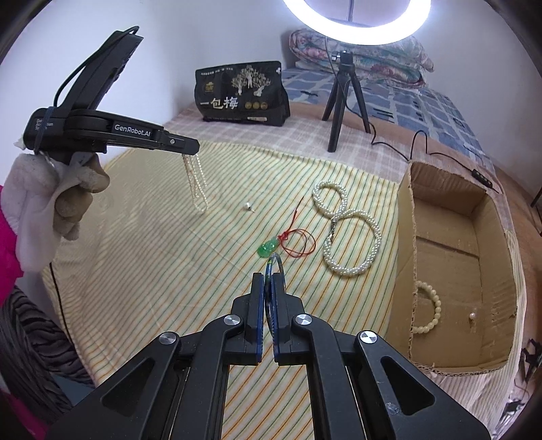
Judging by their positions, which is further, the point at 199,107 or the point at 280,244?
the point at 199,107

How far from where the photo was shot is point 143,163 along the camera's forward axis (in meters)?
0.394

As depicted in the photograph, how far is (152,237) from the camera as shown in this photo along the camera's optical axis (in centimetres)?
27.3

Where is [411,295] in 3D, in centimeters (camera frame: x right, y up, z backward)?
(12.1, -5.9, -13.7)

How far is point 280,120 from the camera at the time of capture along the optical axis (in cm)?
42.2

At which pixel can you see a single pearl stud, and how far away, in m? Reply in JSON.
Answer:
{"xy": [249, 206], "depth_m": 0.287}

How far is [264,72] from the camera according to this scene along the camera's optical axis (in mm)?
357

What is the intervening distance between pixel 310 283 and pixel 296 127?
0.343 meters

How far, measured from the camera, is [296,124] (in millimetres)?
428

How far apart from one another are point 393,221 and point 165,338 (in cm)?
28.2

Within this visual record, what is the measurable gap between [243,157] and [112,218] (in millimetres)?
268

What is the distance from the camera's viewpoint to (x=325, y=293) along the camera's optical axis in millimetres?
203

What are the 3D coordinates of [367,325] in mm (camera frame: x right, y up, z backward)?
(103, -102, -177)

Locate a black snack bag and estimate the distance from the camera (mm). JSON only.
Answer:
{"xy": [242, 92], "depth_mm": 404}

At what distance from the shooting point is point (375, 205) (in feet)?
0.873

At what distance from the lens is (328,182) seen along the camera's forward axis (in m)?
0.294

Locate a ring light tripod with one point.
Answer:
[342, 101]

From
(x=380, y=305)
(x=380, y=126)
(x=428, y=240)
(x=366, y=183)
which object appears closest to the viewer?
(x=380, y=305)

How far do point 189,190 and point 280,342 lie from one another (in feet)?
0.992

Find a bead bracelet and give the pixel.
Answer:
(430, 310)

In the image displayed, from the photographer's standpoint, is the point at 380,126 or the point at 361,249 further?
the point at 380,126

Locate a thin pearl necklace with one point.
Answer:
(196, 184)

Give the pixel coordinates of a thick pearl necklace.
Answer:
(342, 230)
